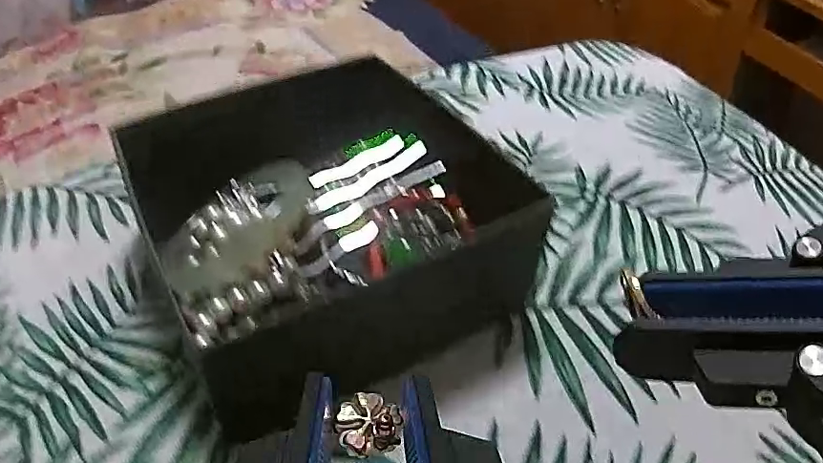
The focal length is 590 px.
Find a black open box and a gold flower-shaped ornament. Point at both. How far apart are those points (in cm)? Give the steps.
Black open box: at (370, 303), depth ≈ 17.1 cm
Gold flower-shaped ornament: at (368, 424), depth ≈ 13.0 cm
Offset across the image ≈ 2.4 cm
Depth offset = 17.1 - 13.0 = 4.1 cm
Straight-line distance = √(offset across the image² + depth offset²) = √(2.4² + 4.1²) = 4.8 cm
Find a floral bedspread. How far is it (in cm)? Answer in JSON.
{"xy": [65, 93], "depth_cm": 98.5}
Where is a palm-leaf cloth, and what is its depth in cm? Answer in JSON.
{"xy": [8, 417], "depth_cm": 18.8}
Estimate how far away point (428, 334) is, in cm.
20.1
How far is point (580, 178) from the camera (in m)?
0.298
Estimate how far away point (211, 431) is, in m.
0.191
